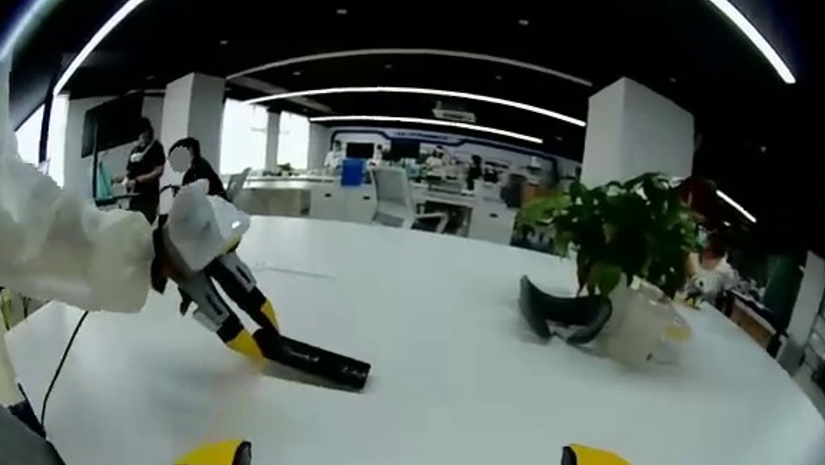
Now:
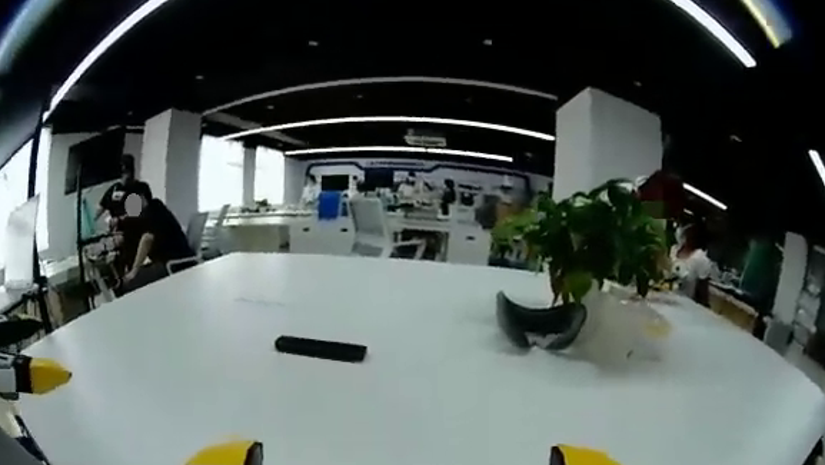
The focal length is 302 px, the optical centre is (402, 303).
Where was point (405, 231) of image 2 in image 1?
[428, 203]
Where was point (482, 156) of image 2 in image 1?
[511, 135]
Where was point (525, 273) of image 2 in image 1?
[550, 258]
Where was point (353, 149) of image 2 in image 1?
[380, 118]
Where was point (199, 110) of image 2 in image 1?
[222, 75]
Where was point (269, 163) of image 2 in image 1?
[293, 128]
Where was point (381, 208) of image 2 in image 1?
[405, 178]
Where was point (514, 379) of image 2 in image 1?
[534, 370]
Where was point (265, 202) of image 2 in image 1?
[287, 166]
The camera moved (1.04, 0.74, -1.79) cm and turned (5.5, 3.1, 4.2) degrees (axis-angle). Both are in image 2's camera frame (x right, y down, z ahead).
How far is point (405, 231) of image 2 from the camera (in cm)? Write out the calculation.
Match in image 1: (428, 203)
Lens distortion: small
Without the rotation = (428, 203) rotated by (-5.5, -3.1, -4.2) degrees = (405, 233)
Disparity in y = 233 − 231 = 2 px, too small to triangulate
Estimated depth ≈ 273.5 cm
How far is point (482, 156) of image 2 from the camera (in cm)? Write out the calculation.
Match in image 1: (511, 135)
Lens distortion: too large to triangulate
Estimated depth ≈ 449.9 cm
